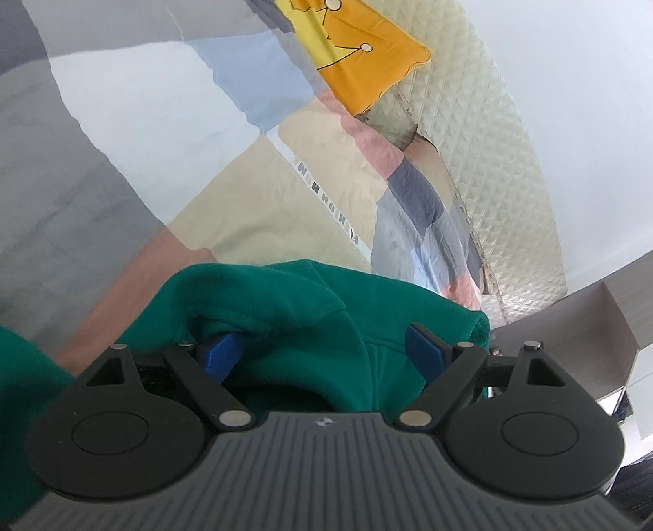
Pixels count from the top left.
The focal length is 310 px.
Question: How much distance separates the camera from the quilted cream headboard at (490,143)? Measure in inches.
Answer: The depth is 34.6in.

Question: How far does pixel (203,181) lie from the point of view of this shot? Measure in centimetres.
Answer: It's 23.0cm away.

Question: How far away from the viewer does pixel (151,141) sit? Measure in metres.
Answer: Roughly 0.194m from the viewpoint.

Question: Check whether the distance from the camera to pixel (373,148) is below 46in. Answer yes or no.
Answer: yes

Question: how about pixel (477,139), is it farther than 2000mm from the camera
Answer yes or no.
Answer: no

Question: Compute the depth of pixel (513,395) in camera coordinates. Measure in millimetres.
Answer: Estimated at 61mm.

